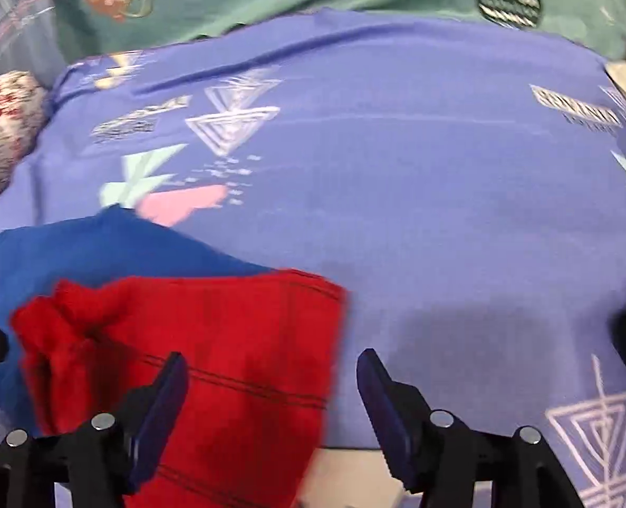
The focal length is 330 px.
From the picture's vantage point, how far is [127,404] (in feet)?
0.243

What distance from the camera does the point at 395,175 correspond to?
25.3cm

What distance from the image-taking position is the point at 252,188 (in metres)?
0.267

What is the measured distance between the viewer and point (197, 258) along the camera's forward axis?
208 mm

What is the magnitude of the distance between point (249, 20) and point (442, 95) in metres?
0.380

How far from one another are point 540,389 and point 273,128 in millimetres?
318

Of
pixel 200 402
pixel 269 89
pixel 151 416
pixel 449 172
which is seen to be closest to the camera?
pixel 151 416

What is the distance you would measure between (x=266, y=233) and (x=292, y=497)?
17.3cm

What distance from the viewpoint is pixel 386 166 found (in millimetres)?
260

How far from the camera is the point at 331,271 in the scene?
0.677 feet

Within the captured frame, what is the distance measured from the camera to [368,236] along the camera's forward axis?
0.219m

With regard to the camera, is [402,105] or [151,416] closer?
[151,416]

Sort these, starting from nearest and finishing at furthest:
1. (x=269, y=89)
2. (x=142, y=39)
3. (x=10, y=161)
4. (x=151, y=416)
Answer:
(x=151, y=416) < (x=269, y=89) < (x=10, y=161) < (x=142, y=39)

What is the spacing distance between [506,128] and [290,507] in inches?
14.17

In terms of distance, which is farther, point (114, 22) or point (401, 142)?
point (114, 22)

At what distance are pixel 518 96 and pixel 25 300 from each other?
57.6cm

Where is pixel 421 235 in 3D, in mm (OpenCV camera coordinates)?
(75, -13, 215)

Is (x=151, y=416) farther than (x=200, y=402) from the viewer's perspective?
No

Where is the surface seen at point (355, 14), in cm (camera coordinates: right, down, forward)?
(7.9, -37.8, 40.9)

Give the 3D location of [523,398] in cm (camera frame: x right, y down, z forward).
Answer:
(11.9, 7.5, 13.8)

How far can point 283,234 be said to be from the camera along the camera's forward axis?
0.757 ft

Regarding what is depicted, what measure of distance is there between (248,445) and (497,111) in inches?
14.77

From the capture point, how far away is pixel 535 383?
0.464 feet
